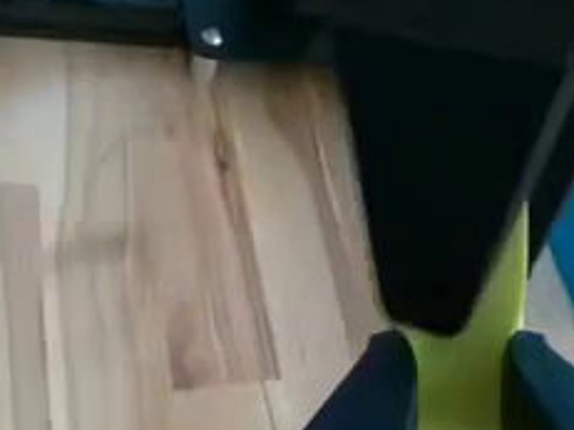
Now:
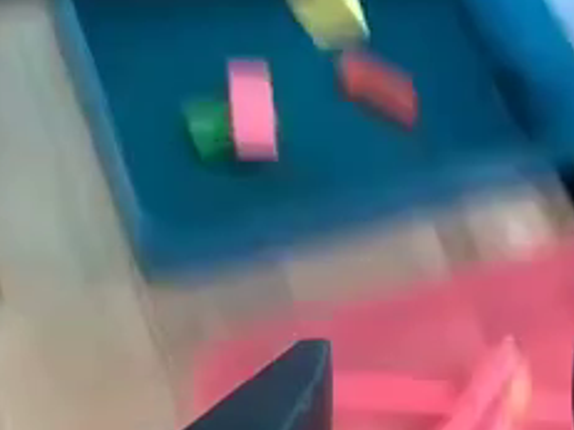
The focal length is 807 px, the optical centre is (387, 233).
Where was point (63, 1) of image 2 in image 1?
hidden
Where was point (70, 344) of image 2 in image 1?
hidden
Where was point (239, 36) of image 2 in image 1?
out of view
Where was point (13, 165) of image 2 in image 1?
hidden
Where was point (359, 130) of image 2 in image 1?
out of view
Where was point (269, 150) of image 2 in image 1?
out of view
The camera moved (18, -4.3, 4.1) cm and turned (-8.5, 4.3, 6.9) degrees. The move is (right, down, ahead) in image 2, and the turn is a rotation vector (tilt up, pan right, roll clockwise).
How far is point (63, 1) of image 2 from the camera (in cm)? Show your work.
Match in image 1: hidden, so can't triangulate
Depth ~ 39.8 cm
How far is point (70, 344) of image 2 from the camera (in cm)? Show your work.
Match in image 1: hidden, so can't triangulate
Depth ~ 34.2 cm
